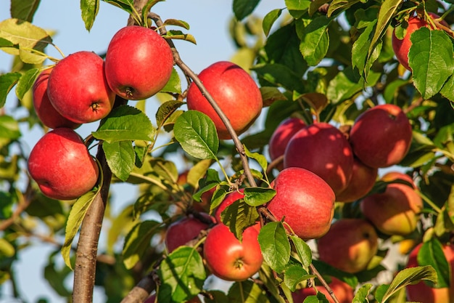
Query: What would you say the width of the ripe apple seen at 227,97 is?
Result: That'd be about 7.6 cm.
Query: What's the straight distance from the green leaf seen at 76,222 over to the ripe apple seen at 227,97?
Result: Close to 20.1 cm.
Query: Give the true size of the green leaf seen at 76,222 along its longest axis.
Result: It comes to about 8.7 cm.
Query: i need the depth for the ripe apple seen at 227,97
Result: The ripe apple seen at 227,97 sits about 96.3 cm away.
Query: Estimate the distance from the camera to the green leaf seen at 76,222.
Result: 93.7 cm from the camera.
